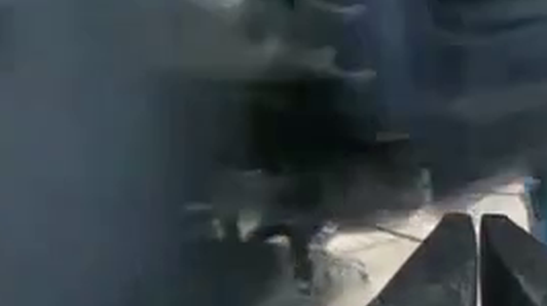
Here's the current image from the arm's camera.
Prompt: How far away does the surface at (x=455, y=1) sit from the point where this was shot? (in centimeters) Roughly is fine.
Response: 13 cm

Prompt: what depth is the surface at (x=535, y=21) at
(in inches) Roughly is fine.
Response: 4 in

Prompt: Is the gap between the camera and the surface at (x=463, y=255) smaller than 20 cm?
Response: yep

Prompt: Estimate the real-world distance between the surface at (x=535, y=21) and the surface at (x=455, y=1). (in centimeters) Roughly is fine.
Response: 2 cm

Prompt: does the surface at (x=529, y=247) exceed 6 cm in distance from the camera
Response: yep

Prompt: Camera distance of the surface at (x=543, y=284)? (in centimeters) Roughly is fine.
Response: 7 cm

